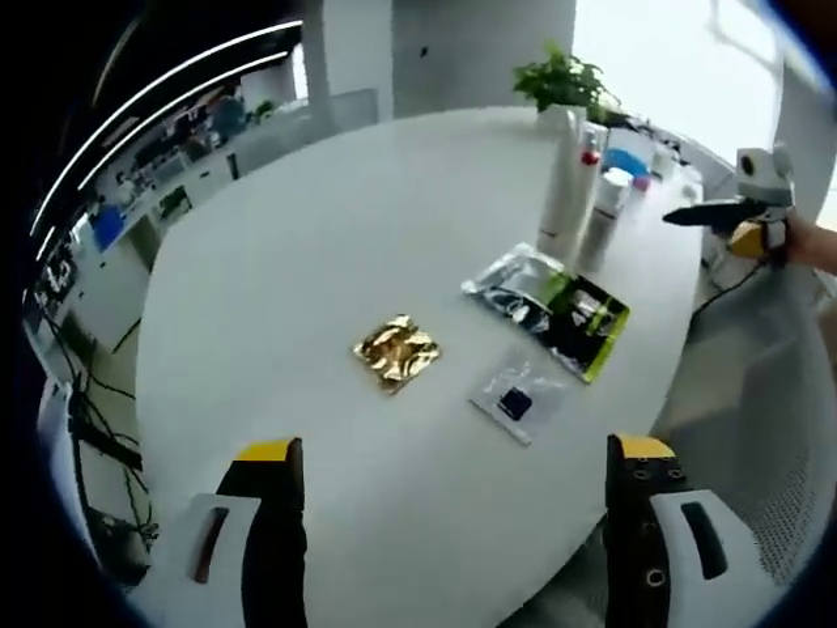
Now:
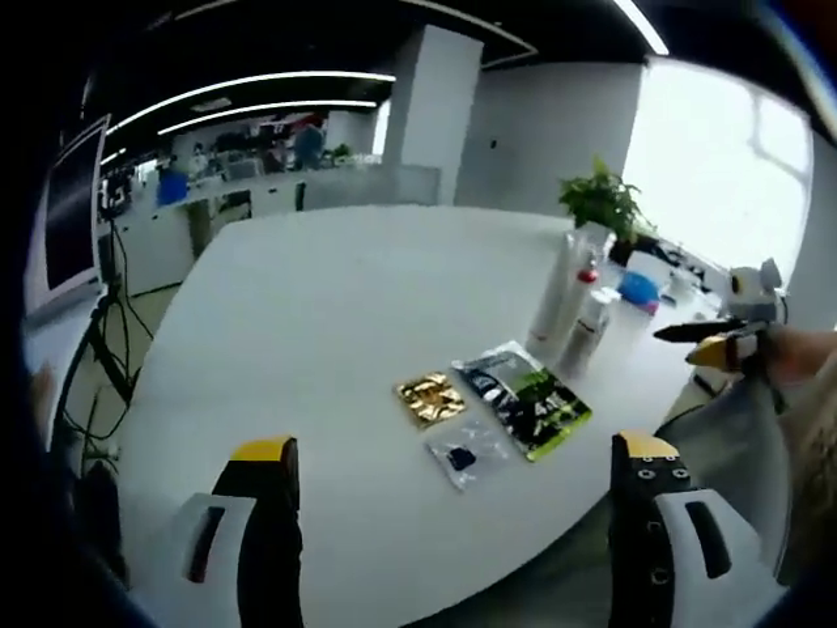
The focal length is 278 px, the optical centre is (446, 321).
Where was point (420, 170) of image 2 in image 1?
[352, 96]
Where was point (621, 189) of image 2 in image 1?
[580, 68]
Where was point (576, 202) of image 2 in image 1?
[534, 87]
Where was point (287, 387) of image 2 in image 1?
[285, 386]
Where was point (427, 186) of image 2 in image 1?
[363, 109]
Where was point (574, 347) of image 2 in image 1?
[592, 238]
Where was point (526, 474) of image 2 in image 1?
[589, 400]
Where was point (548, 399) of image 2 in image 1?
[582, 304]
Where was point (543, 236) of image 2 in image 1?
[511, 127]
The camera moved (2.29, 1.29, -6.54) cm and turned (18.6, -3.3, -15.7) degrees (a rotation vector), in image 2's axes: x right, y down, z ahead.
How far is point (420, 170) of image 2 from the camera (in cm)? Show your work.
Match in image 1: (352, 96)
Lens distortion: too large to triangulate
Depth ≈ 185.4 cm
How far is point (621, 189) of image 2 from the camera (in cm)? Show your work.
Match in image 1: (580, 68)
Lens distortion: too large to triangulate
Depth ≈ 83.4 cm
